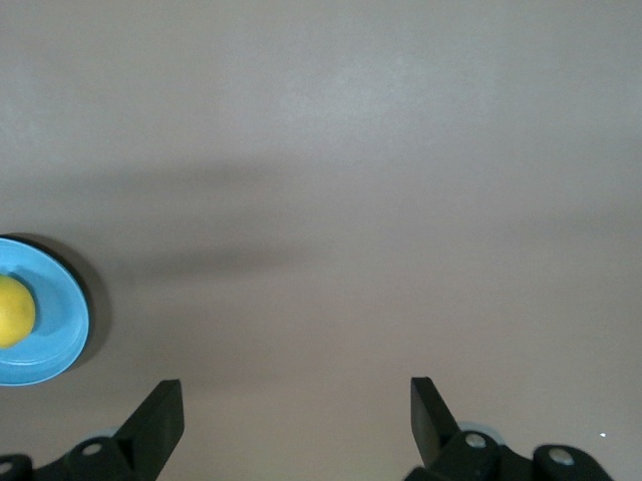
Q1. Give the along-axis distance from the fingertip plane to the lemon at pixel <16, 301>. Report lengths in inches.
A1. 11.2

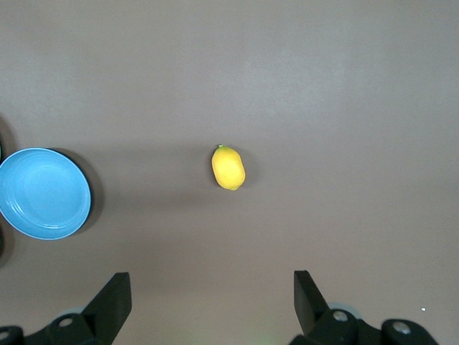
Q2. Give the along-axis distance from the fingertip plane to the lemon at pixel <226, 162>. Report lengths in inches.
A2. 14.6

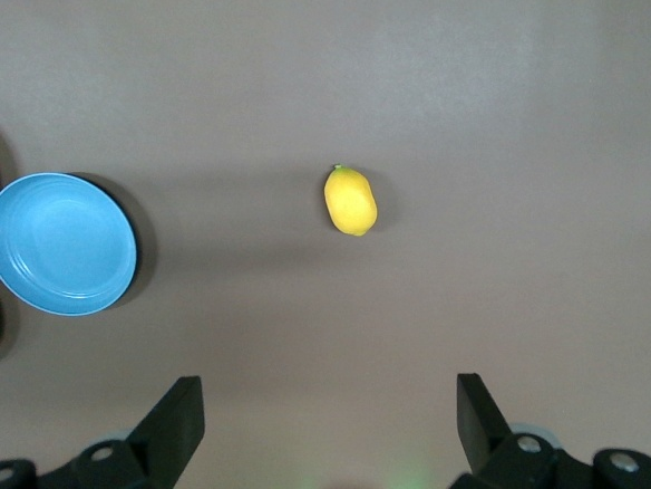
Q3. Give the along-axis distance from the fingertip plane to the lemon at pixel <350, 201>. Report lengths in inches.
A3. 14.5

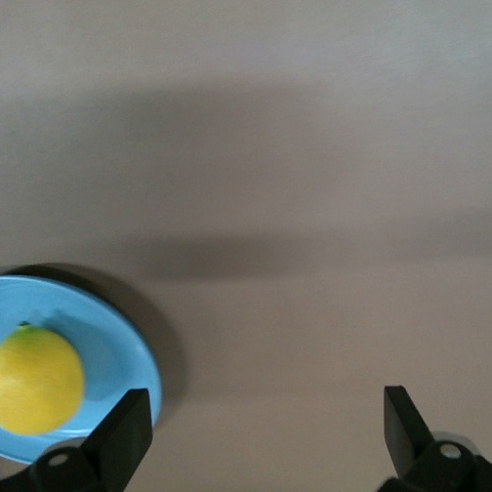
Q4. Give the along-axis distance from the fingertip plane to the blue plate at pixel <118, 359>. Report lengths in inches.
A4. 6.7

